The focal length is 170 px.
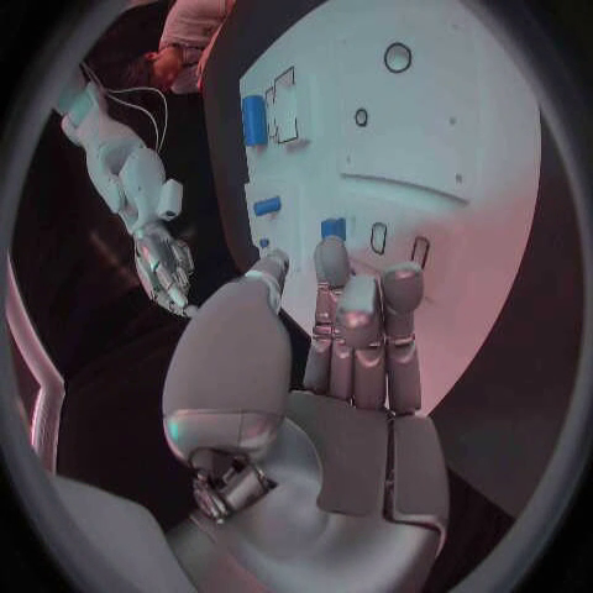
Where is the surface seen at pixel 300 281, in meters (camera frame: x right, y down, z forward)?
(0.002, -0.020, 0.257)

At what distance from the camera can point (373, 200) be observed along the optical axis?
0.415 feet

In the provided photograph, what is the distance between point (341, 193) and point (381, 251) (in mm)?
59

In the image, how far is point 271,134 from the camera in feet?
0.599

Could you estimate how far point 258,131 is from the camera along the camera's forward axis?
0.187 meters

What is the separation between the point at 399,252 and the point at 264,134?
0.713 ft

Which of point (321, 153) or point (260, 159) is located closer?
point (321, 153)

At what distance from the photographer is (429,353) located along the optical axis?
0.133m

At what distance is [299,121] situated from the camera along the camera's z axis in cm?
13.8

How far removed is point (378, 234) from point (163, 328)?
3.411 ft

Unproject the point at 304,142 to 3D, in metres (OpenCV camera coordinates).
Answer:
(0.006, -0.140, 0.159)

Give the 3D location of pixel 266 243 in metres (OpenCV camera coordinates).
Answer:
(-0.059, -0.076, 0.289)

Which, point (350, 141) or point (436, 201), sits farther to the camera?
point (350, 141)

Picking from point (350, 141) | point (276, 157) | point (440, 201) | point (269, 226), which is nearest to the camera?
point (440, 201)

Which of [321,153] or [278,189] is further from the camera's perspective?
[278,189]

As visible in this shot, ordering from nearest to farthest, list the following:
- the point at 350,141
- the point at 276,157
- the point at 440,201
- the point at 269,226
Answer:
the point at 440,201
the point at 350,141
the point at 276,157
the point at 269,226

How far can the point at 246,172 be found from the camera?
0.277 metres

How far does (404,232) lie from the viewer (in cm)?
11.5

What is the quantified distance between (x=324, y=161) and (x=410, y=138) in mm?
88

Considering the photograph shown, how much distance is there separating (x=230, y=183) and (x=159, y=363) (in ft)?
2.401

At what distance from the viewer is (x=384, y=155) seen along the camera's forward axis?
10.1cm

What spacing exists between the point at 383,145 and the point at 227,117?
358mm

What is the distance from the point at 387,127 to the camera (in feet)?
0.296
